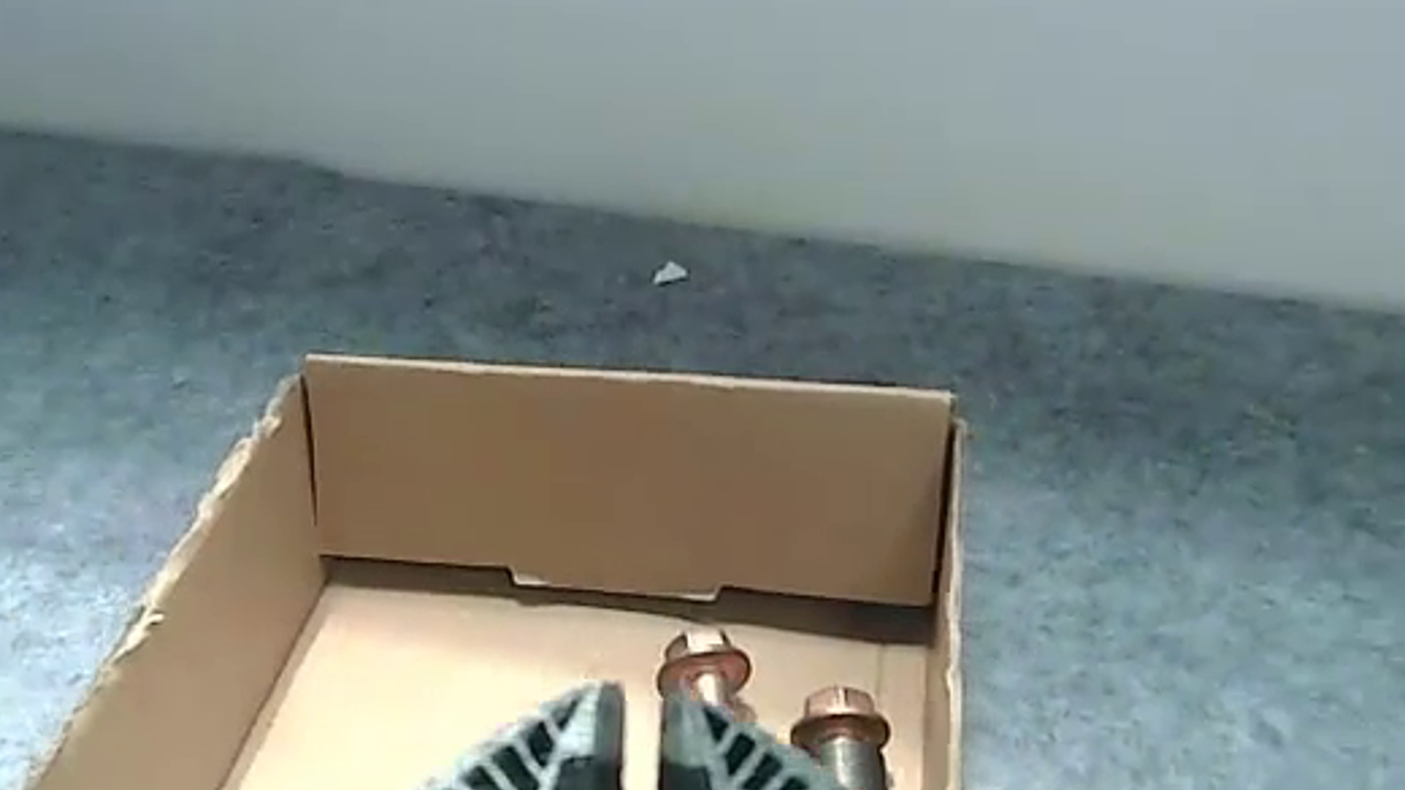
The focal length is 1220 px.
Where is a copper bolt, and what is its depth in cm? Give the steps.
Location: (705, 666)
Opposite edges: (663, 654), (749, 679)
Apparent span = √((749 − 663)² + (679 − 654)²) = 90 px
True span ≈ 2.0 cm
Depth = focal length × true span / apparent span = 1220 × 2.0 / 90 = 27.1 cm
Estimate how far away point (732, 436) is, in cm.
26.5
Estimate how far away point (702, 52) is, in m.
0.38
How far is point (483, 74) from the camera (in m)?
0.41
